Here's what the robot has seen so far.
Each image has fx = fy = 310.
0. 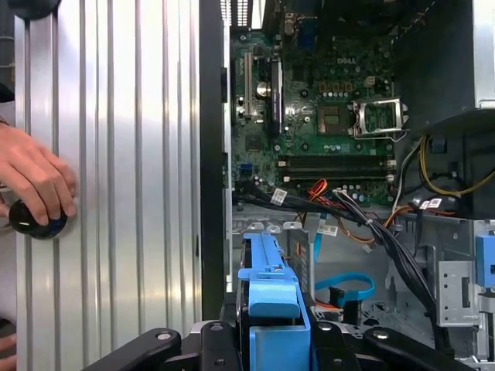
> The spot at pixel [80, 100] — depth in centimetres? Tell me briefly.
About 43.9 centimetres.
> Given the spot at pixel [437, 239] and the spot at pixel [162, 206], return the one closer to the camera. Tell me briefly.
The spot at pixel [437, 239] is nearer the lens.
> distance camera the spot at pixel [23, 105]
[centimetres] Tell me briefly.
Estimated at 43.5 centimetres.
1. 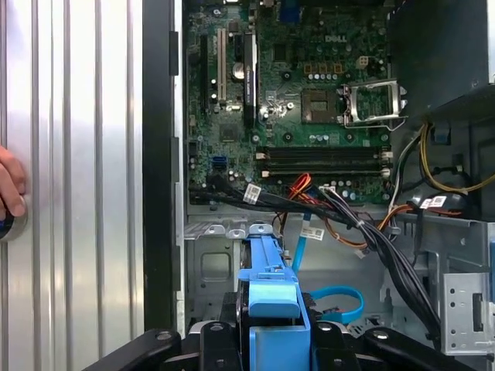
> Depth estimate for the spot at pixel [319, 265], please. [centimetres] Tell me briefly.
Around 38.6 centimetres.
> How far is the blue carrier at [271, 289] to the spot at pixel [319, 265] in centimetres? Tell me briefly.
That's roughly 28.8 centimetres.
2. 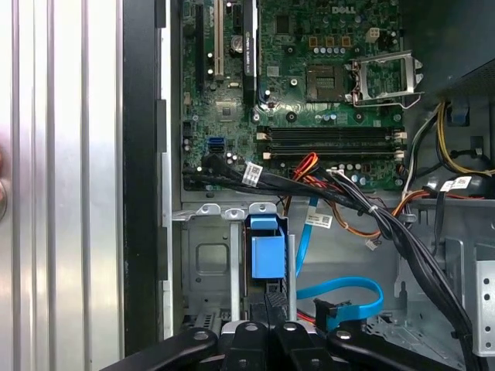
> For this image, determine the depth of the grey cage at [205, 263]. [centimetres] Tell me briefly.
Its depth is about 34.7 centimetres.
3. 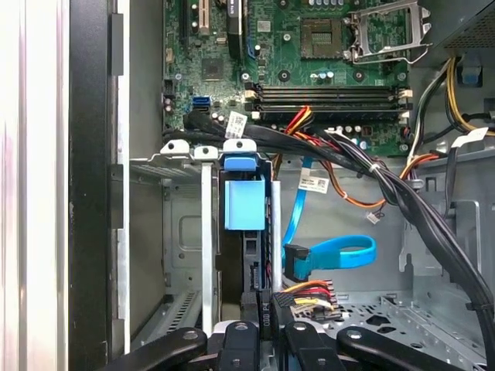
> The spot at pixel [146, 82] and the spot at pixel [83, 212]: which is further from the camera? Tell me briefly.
The more distant is the spot at pixel [146, 82].
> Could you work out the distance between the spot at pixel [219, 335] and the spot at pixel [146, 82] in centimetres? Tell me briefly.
roughly 20.9 centimetres
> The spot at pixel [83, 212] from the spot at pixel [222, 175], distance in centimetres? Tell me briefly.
It comes to 7.0 centimetres.
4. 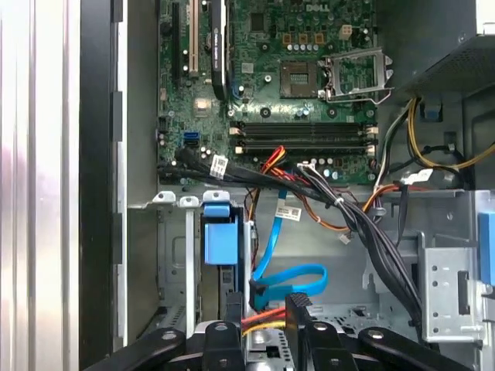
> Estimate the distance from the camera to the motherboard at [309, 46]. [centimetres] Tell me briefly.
The depth is 34.0 centimetres.
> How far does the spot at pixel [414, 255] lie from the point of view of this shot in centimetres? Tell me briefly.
34.3 centimetres from the camera.
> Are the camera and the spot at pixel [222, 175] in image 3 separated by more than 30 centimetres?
no
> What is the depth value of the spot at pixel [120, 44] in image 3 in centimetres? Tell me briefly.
Roughly 15.2 centimetres from the viewpoint.
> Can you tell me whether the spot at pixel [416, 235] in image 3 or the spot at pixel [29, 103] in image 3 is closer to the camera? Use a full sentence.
The closer one is the spot at pixel [416, 235] in image 3.
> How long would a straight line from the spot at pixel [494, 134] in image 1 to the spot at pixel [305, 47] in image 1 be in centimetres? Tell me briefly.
Best guess: 24.5 centimetres.
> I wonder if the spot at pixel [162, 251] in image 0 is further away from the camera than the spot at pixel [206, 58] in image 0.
yes
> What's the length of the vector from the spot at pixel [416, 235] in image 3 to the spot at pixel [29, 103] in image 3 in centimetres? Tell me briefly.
It's about 40.4 centimetres.
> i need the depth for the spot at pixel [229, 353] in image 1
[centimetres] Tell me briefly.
Its depth is about 9.2 centimetres.
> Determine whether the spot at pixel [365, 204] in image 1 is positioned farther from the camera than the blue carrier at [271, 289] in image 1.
yes
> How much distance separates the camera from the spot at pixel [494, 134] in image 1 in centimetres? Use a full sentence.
The spot at pixel [494, 134] in image 1 sits about 35.5 centimetres away.
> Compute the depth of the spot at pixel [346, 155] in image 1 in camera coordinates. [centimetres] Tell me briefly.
36.4 centimetres or so.
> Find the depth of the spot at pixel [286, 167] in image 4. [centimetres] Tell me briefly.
Depth: 30.2 centimetres.
